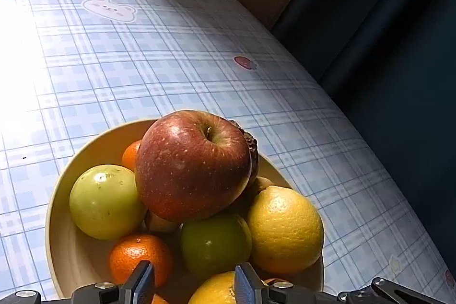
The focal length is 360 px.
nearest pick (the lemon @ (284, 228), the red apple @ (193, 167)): The red apple.
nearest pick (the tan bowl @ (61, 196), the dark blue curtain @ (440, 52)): The tan bowl.
